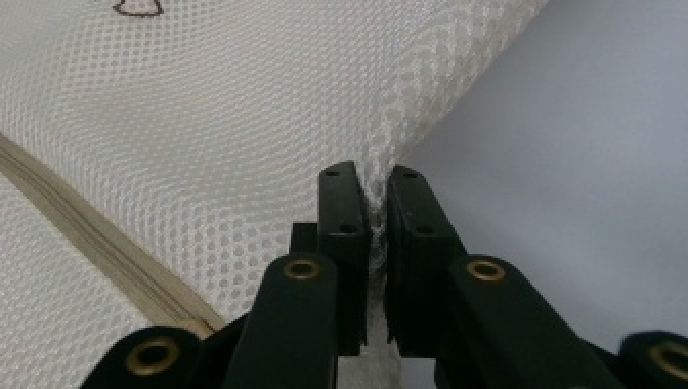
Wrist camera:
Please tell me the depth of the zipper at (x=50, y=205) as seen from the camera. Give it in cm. 16.8
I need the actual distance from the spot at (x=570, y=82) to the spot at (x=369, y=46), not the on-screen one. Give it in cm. 7.5
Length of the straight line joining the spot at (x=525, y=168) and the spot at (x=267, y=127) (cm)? 9.5
